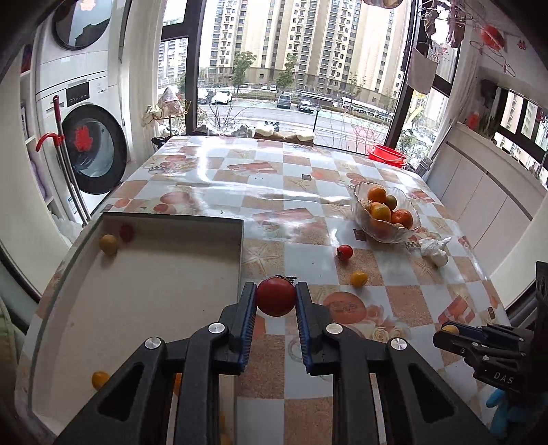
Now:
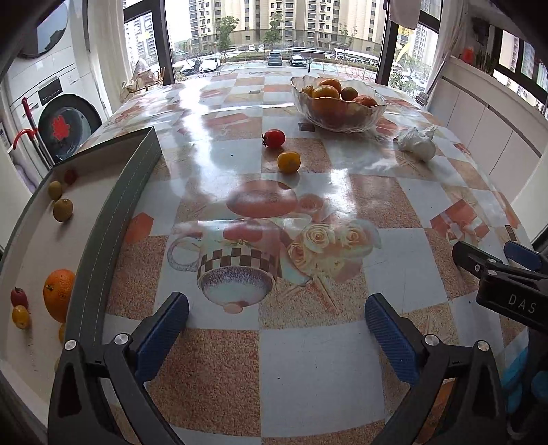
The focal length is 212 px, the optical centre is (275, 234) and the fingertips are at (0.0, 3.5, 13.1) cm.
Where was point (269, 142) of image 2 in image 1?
[342, 257]
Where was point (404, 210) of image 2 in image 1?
[424, 312]
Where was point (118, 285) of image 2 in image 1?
[245, 374]
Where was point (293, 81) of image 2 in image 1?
[352, 188]
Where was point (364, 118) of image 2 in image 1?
[404, 233]
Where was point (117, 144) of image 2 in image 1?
[198, 223]
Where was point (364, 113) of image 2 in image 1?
[405, 230]
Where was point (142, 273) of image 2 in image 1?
[267, 364]
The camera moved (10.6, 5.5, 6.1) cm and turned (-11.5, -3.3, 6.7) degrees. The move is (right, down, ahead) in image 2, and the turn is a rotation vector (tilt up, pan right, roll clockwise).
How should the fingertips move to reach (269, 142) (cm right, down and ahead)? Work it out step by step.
In image 1: (342, 257)
Lens distortion: small
Corrected for the turn = (342, 257) rotated by (11.5, 3.3, -6.7) degrees = (356, 206)
Disparity in x = 356 - 269 = 87 px
Pixels from centre = 356 - 275 = 81 px
Depth = (focal length * move right - pixels from centre * move ahead) / disparity = (212 * 10.6 - 81 * 6.1) / 87 = (2247.2 - 494.1) / 87 = 1753.1 / 87 = 20.2 cm
Right of the camera ≈ -0.6 cm
Down from the camera ≈ -9.3 cm
Offset = (right, down, depth) - fingertips = (-0.6, -9.3, 20.2) - (0.0, 3.5, 13.1) = (-0.6, -12.8, 7.1) cm
Would the fingertips close on that exact spot? no
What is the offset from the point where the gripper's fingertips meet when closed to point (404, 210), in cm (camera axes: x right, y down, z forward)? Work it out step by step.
In image 1: (424, 312)
Lens distortion: too large to triangulate
Estimated depth ≈ 15.6 cm
Right of the camera ≈ 11.0 cm
Down from the camera ≈ -2.1 cm
Offset = (right, down, depth) - fingertips = (11.0, -2.1, 15.6) - (0.0, 3.5, 13.1) = (11.0, -5.6, 2.5) cm
Would the fingertips close on that exact spot? no
